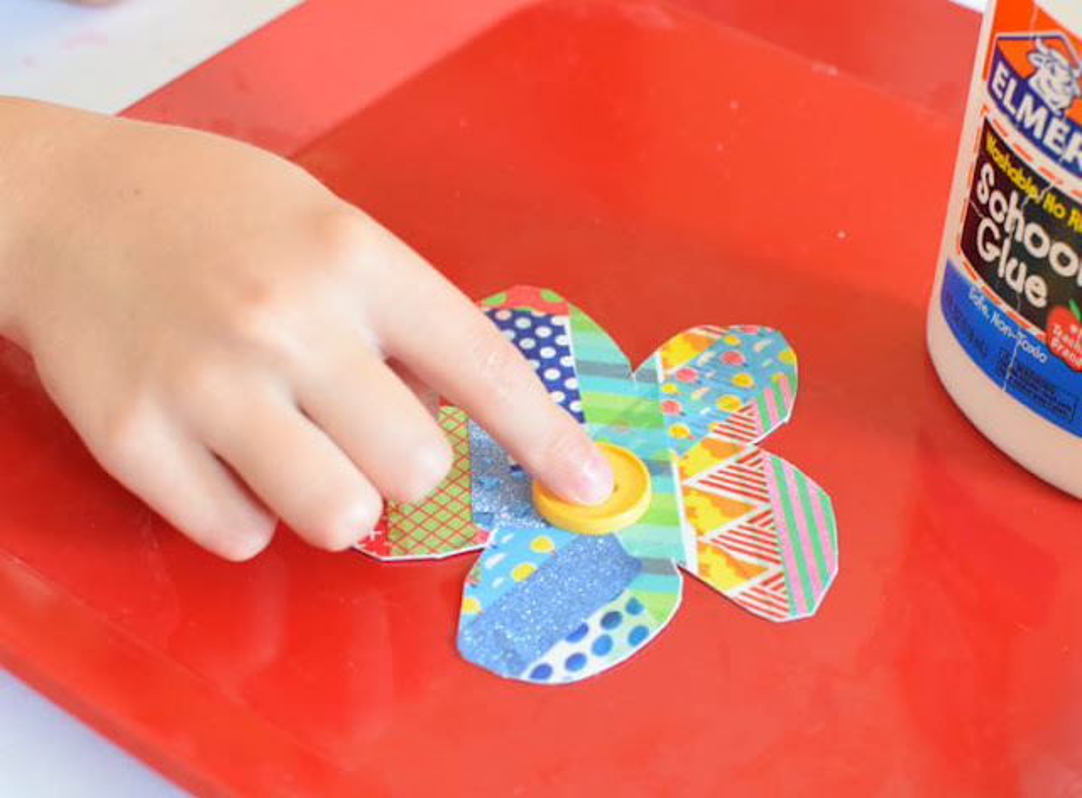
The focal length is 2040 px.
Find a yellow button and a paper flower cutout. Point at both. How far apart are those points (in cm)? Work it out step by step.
Yellow button: pixel (611, 508), depth ≈ 44.3 cm
Paper flower cutout: pixel (682, 523), depth ≈ 44.4 cm
Gap across the image ≈ 1.6 cm
Depth gap = 44.4 - 44.3 = 0.1 cm
Total distance = √(gap across the image² + depth gap²) = √(1.6² + 0.1²) = 1.6 cm
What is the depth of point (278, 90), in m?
0.55
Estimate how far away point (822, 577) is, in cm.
43.6
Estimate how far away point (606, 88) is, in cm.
56.0
